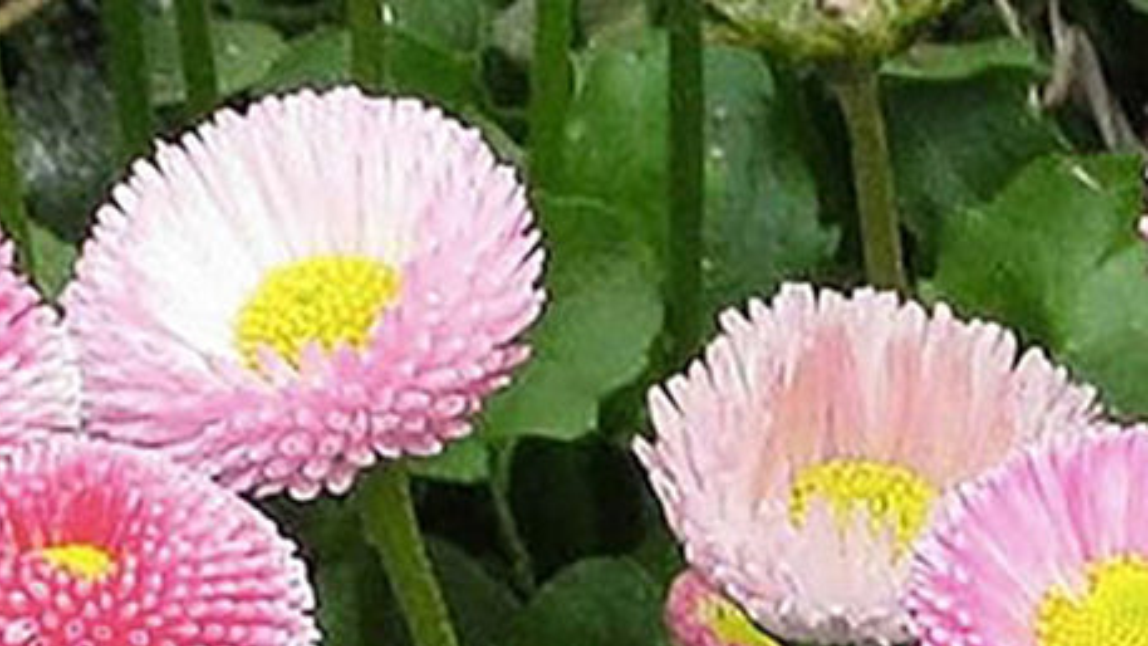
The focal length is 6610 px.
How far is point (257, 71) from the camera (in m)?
0.766
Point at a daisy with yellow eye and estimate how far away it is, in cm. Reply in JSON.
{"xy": [307, 290], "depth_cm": 56.8}
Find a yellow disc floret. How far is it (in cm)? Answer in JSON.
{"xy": [315, 307], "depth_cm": 56.8}
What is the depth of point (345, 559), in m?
0.717
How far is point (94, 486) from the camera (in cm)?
49.7
